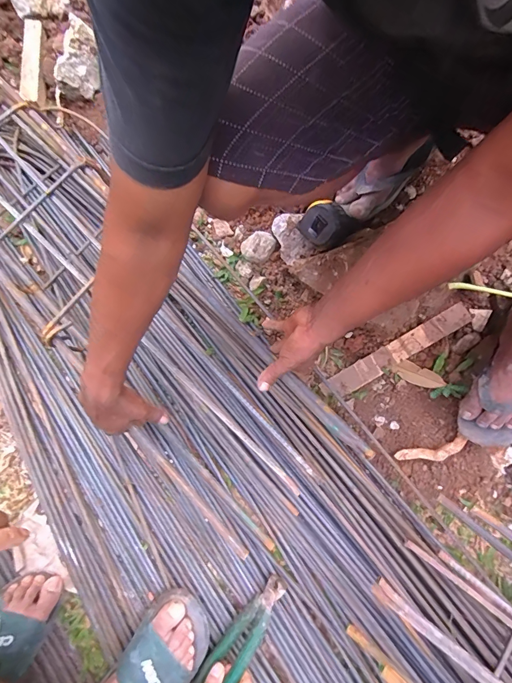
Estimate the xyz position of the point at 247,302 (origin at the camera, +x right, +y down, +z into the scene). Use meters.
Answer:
(-0.016, -0.075, 0.686)

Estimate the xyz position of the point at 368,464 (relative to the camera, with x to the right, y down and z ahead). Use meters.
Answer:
(0.195, 0.213, 0.618)

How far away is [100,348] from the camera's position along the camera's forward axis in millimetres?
405

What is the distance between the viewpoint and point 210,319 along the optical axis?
2.075ft

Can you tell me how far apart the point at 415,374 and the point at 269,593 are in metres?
0.429

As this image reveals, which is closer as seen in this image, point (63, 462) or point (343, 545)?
point (343, 545)

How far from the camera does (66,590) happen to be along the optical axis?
1.936ft

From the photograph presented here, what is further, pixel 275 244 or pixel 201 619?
pixel 275 244

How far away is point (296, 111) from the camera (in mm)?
338

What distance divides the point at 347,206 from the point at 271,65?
317mm

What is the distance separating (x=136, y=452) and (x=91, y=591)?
22.1cm

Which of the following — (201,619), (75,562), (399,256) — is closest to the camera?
(399,256)

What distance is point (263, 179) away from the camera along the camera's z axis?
0.353m

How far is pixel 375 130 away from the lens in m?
0.371

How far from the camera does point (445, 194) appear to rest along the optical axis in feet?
0.994

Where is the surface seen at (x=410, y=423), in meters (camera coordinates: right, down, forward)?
(0.274, 0.146, 0.631)

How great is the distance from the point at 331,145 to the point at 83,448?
60.4cm

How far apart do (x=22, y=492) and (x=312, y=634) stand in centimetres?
54.4

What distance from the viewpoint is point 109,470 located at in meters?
0.612

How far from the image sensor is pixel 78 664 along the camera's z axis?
567 millimetres

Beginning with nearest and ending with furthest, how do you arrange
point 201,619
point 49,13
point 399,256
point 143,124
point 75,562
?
point 143,124 < point 399,256 < point 201,619 < point 75,562 < point 49,13

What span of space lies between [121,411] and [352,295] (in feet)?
1.092

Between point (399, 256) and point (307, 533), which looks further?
point (307, 533)
